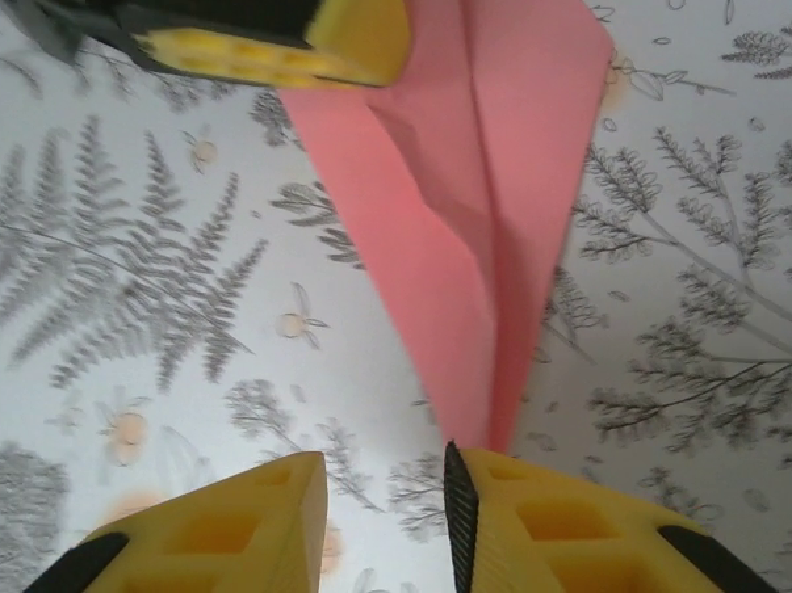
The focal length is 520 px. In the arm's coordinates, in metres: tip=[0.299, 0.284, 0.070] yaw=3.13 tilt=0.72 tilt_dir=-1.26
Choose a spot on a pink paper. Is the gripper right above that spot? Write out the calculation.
Pink paper: at (448, 167)
Going straight down, the gripper lands at: (440, 446)
Offset right in the picture ≈ 0.007 m
Offset up in the picture ≈ 0.082 m
Picture right, in the arm's axes = (cos(yaw), sin(yaw)) = (cos(3.13), sin(3.13)) = (-1.000, 0.012)
Picture up, in the arm's axes = (-sin(yaw), cos(yaw)) = (-0.012, -1.000)
Move = offset right * picture right + offset up * picture up = 0.007 * (-1.000, 0.012) + 0.082 * (-0.012, -1.000) = (-0.008, -0.082) m
New position = tip + move = (0.299, 0.284) + (-0.008, -0.082) = (0.291, 0.202) m
Length of the move = sqrt((-0.008)^2 + (-0.082)^2) = 0.082 m
Lined up (within 0.02 m)? 0.082 >= 0.02, so no
